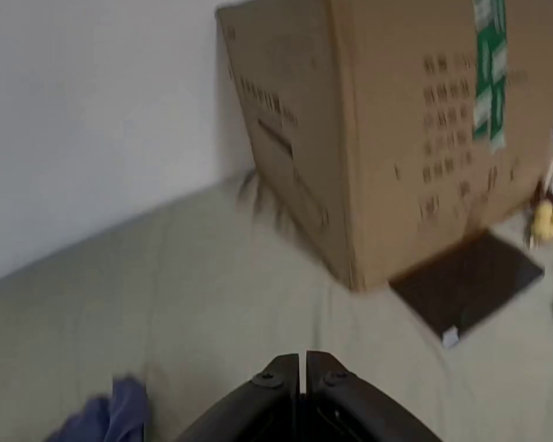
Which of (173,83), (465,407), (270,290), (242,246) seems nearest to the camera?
(465,407)

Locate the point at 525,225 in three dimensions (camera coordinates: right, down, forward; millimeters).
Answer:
(501, 12, 545)

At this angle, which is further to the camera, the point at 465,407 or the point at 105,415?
the point at 105,415

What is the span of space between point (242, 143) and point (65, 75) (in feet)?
1.83

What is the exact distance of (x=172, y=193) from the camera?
3.022 feet

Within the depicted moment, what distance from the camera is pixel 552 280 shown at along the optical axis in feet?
1.42

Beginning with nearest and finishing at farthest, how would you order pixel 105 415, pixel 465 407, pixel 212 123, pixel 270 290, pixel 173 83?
pixel 465 407 → pixel 105 415 → pixel 270 290 → pixel 173 83 → pixel 212 123

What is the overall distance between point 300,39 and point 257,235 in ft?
1.40

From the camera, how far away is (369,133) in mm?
368

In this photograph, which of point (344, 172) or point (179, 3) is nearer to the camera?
point (344, 172)

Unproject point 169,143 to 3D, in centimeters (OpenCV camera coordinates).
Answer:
(-31.1, -22.0, 91.3)

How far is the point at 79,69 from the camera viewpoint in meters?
0.71

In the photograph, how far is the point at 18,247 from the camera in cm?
85.4

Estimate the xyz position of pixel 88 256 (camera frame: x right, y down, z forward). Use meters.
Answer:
(-0.481, 0.092, 0.762)

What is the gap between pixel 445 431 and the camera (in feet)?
1.05

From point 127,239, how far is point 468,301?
29.65 inches

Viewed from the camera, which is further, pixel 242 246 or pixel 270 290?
pixel 242 246

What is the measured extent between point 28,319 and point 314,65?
793 mm

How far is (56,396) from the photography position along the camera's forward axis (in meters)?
0.46

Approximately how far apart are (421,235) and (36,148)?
964 millimetres

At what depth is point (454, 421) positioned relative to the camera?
1.068 ft

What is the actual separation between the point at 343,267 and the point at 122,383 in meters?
0.40

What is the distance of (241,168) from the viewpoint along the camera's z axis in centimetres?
95.1
